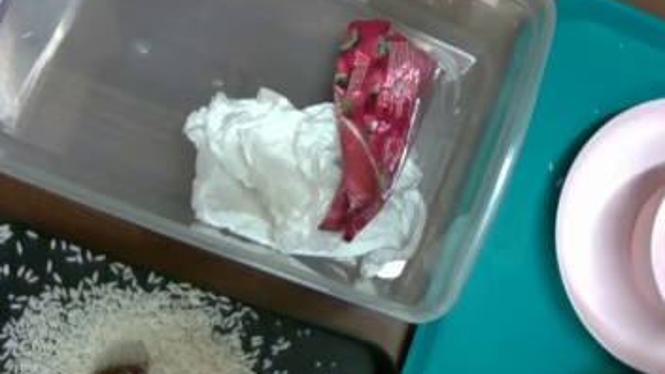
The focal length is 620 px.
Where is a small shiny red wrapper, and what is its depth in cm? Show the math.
Position in the image: (373, 123)
Edges: (331, 229), (396, 33)
Size in pixels = sqrt((396 - 331)**2 + (229 - 33)**2) = 206 px
True size ~ 12.1 cm
Distance = focal length * true size / size in pixels = 620 * 12.1 / 206 = 36.4 cm
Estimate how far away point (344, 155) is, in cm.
34.9
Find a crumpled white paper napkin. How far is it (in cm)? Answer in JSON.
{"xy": [259, 169], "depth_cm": 33.9}
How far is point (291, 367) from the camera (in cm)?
38.0
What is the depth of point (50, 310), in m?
0.36
